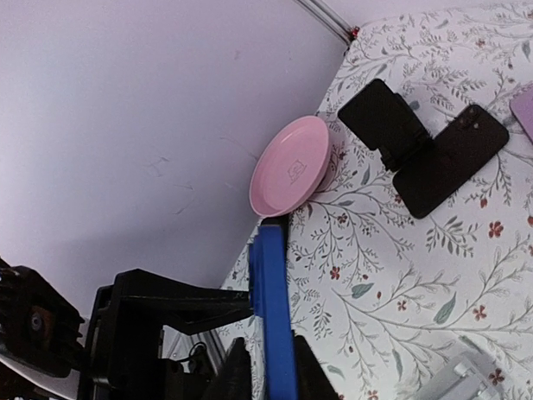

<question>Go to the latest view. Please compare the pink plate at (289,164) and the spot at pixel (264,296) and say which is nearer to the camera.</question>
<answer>spot at pixel (264,296)</answer>
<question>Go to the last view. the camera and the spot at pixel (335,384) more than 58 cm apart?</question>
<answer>No.</answer>
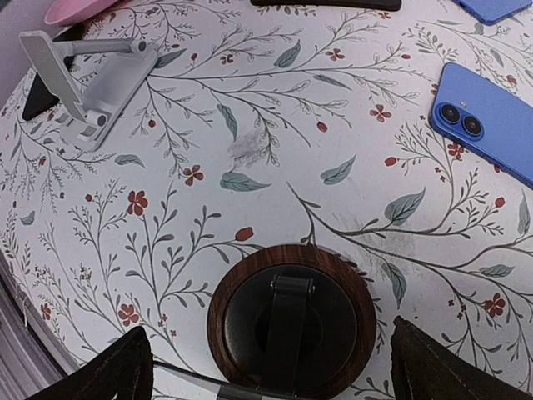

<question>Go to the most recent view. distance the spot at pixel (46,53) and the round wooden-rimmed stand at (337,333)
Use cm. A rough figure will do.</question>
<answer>25</answer>
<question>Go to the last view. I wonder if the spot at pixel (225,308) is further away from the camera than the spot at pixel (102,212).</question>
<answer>No.</answer>
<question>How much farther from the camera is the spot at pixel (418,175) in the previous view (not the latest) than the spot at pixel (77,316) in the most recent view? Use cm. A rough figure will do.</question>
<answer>15</answer>
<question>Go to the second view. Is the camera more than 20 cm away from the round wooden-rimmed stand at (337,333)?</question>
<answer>No.</answer>
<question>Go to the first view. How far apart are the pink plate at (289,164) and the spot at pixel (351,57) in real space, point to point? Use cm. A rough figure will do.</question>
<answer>25</answer>
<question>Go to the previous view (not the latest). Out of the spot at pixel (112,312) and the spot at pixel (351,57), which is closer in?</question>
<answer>spot at pixel (112,312)</answer>
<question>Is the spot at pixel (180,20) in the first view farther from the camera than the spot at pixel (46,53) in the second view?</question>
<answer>Yes.</answer>
